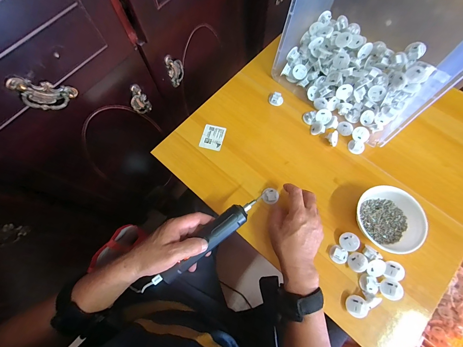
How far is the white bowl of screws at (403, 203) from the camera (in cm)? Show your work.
Endpoints: (356, 219), (427, 220)
True span ≈ 13.4 cm
Span in the image = √((427 − 356)² + (220 − 219)²) = 71 px
Focal length ≈ 230 px
Depth = focal length × true span / span in the image = 230 × 13.4 / 71 = 43.4 cm
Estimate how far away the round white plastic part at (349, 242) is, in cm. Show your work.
Endpoints: (338, 242), (360, 242)
True span ≈ 4.2 cm
Span in the image = 360 − 338 = 22 px
Depth = focal length × true span / span in the image = 230 × 4.2 / 22 = 43.9 cm
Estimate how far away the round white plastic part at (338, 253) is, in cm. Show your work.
Endpoints: (330, 249), (346, 260)
True span ≈ 3.9 cm
Span in the image = √((346 − 330)² + (260 − 249)²) = 19 px
Depth = focal length × true span / span in the image = 230 × 3.9 / 19 = 47.2 cm
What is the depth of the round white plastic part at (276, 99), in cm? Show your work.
Endpoints: (268, 99), (283, 99)
True span ≈ 3.7 cm
Span in the image = 283 − 268 = 15 px
Depth = focal length × true span / span in the image = 230 × 3.7 / 15 = 56.7 cm
